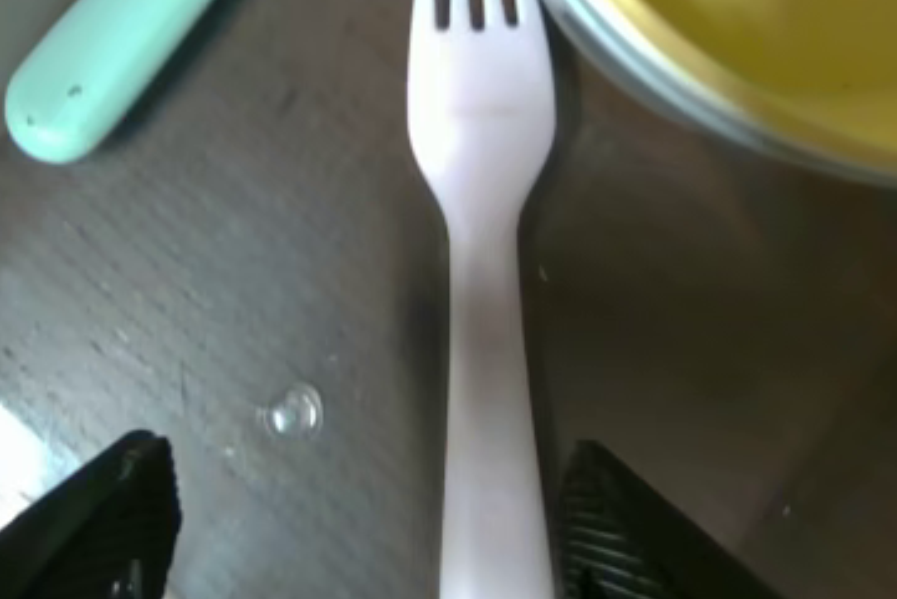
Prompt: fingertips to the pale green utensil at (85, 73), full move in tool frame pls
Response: 5.1 centimetres left, 3.2 centimetres up and 7.4 centimetres forward

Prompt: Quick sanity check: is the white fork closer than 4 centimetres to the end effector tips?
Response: nope

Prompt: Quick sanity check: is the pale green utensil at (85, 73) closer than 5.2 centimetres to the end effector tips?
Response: nope

